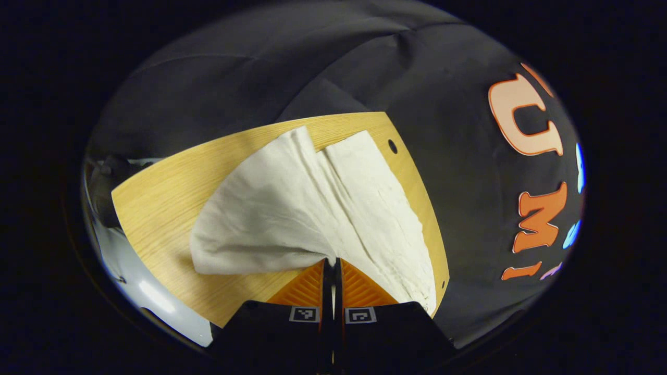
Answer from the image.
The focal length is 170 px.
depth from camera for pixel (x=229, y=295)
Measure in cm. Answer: 11.9 centimetres.
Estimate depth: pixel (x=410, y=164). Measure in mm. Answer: 574 millimetres.
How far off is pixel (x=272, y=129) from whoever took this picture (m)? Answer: 0.218 metres.
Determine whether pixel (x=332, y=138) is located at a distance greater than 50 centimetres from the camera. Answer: Nope.
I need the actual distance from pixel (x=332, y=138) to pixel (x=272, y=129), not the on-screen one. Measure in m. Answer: 0.125 metres.
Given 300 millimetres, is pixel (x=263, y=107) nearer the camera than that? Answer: Nope.
